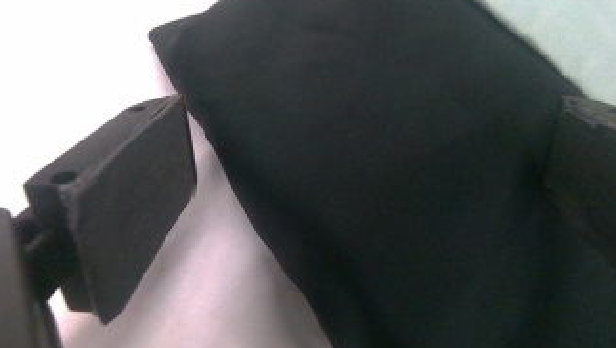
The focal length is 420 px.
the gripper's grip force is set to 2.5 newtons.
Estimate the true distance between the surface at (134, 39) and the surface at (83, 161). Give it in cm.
7.3 centimetres.
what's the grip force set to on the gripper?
2.5 newtons
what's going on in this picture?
a gripper's two dark jaws are held open over a piece of black fabric, with pale pinkish-white and light green surfaces around it.
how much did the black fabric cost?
can't tell from the photo
